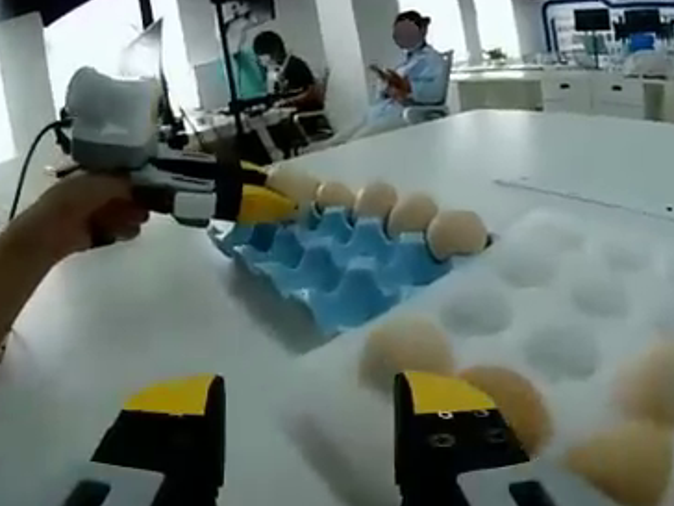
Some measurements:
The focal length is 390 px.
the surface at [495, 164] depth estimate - 53.8 centimeters
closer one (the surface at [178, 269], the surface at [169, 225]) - The surface at [178, 269]
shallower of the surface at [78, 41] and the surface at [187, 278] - The surface at [187, 278]
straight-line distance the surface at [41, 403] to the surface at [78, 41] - 480.1 centimeters
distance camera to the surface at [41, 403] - 19.5 centimeters
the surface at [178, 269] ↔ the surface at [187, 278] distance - 3.1 centimeters
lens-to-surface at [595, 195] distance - 36.8 centimeters
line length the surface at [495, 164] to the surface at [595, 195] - 19.3 centimeters
